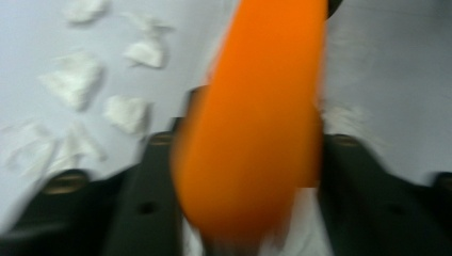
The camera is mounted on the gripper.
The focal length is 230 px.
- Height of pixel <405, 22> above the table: 0 mm
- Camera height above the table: 172 mm
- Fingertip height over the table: 69 mm
